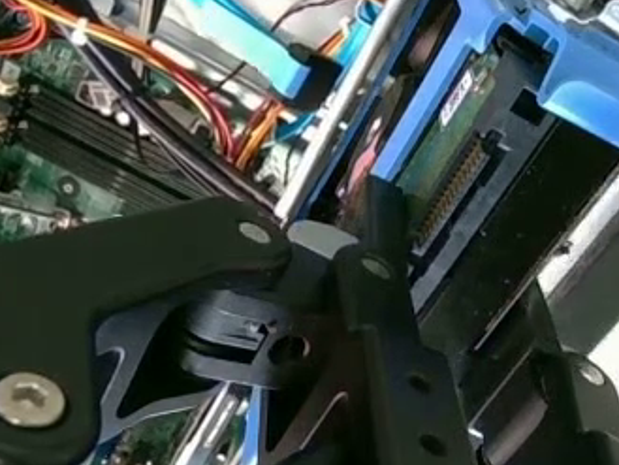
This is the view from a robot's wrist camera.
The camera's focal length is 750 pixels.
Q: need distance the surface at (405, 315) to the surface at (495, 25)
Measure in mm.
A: about 60 millimeters
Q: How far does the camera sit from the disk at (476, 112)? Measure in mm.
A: about 127 millimeters
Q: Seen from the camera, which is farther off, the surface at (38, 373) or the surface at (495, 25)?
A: the surface at (495, 25)
